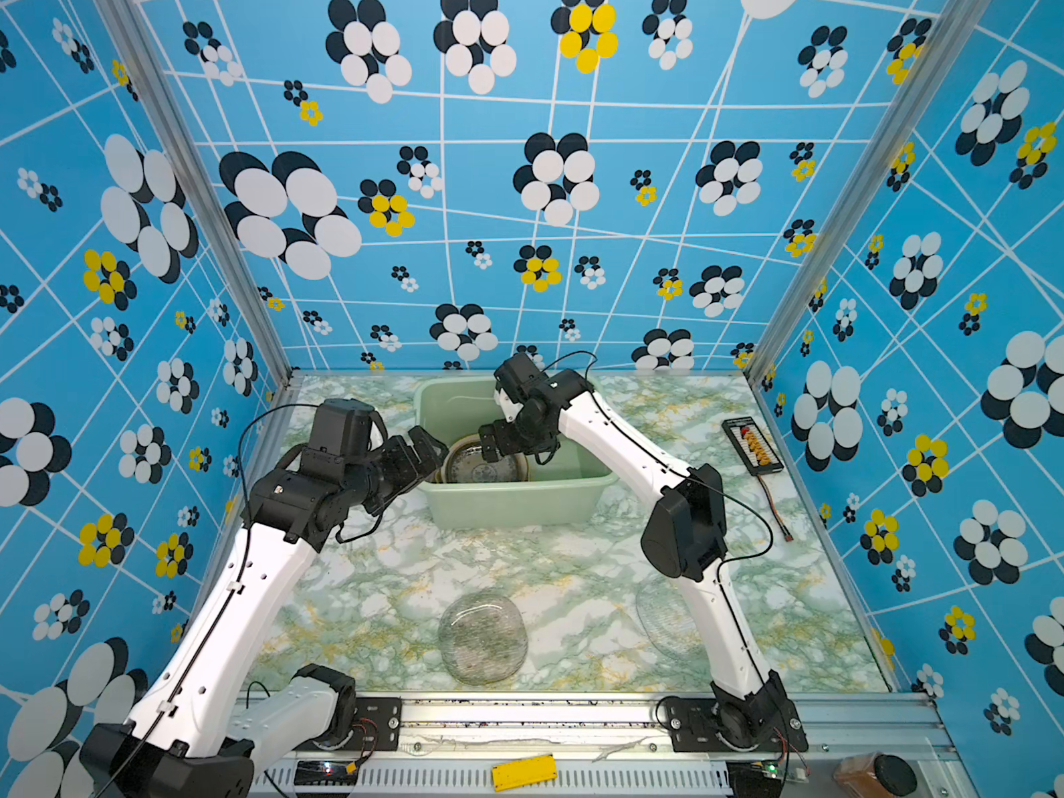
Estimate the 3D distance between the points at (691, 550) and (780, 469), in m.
0.583
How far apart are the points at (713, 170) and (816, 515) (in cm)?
72.5
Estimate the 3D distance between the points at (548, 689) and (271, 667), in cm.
45.4
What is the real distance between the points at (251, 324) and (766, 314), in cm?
117.8
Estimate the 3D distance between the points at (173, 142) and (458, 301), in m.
0.579
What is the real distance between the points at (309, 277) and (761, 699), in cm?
107.8
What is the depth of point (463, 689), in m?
0.787
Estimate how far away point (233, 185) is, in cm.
90.5
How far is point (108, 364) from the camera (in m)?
0.710
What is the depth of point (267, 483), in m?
0.488
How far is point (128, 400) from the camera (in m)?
0.755
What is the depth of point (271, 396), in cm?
123.6
